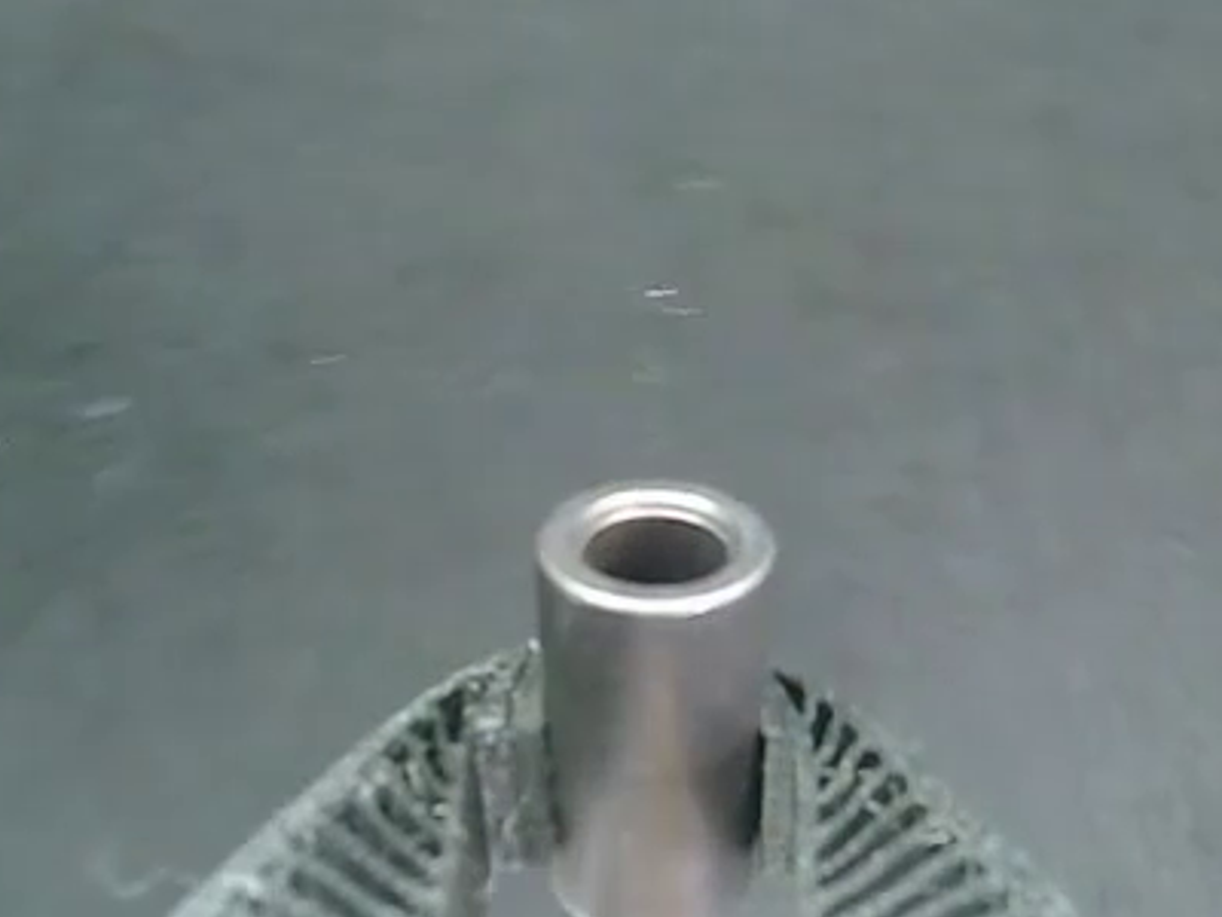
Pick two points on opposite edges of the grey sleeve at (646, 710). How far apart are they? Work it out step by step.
Real size ≈ 1.8 cm
Opposite edges: (545, 710), (759, 710)
Size in pixels = 759 − 545 = 214 px
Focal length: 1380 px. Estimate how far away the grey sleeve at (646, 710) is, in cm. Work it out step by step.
Distance from the camera = focal length × real size ÷ size in pixels = 1380 × 1.8 ÷ 214 = 11.6 cm
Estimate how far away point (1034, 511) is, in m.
0.247
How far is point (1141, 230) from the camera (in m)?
0.251
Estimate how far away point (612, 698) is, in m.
0.112
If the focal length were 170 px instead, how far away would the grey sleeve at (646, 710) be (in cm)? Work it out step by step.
Distance from the camera = focal length × real size ÷ size in pixels = 170 × 1.8 ÷ 214 = 1.4 cm
